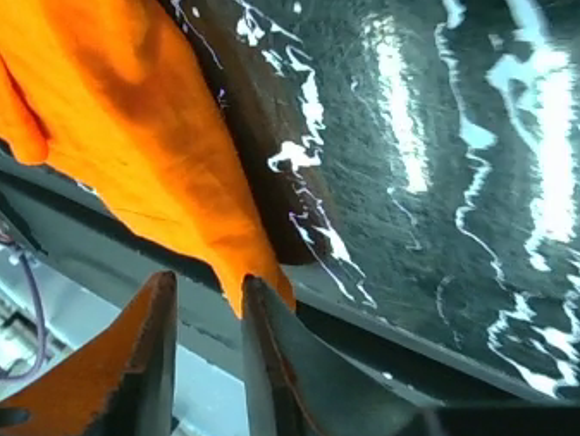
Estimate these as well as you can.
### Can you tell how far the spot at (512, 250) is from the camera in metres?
about 0.159 meters

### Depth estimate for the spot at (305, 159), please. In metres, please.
about 0.180 meters

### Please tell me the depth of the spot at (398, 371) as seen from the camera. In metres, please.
about 0.263 meters

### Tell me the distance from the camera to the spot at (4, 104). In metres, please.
about 0.257 meters

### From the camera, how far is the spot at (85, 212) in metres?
about 0.369 meters

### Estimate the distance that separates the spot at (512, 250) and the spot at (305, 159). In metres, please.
about 0.055 meters

